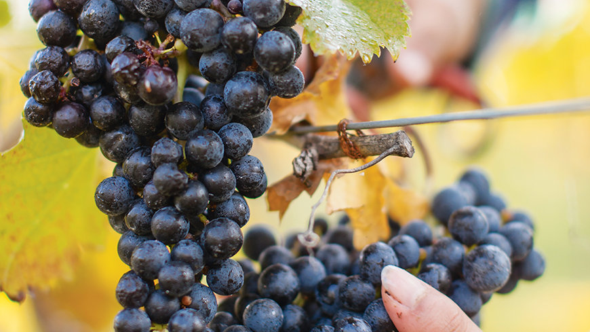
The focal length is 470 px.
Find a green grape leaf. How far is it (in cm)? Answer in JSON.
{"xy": [32, 211], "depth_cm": 16.1}
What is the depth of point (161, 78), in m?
0.11
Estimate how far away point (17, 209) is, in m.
0.16
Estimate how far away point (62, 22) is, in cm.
12.5
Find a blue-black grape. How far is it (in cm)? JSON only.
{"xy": [487, 268], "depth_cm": 14.4}
